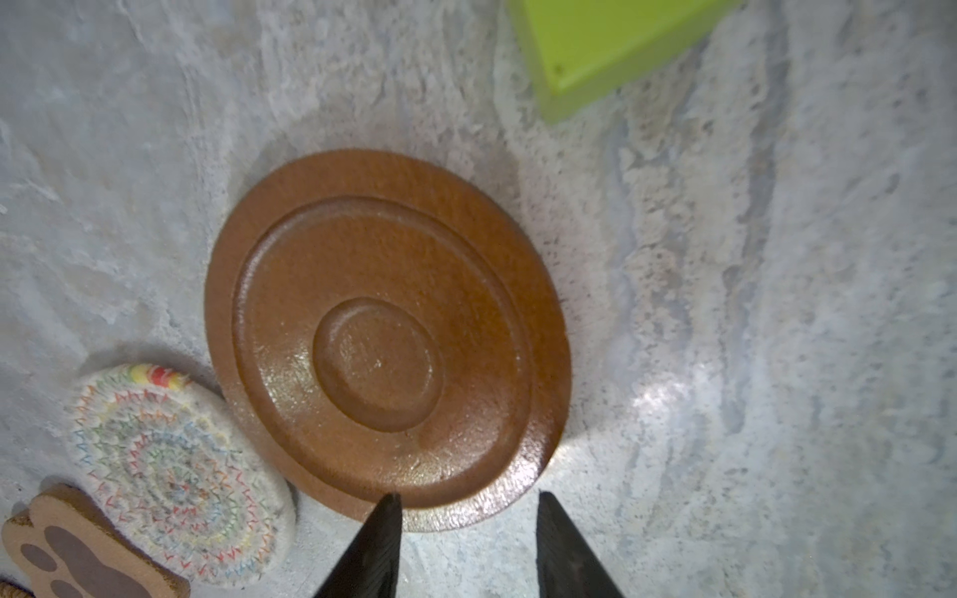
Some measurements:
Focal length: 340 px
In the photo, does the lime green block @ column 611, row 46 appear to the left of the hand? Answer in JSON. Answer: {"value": false}
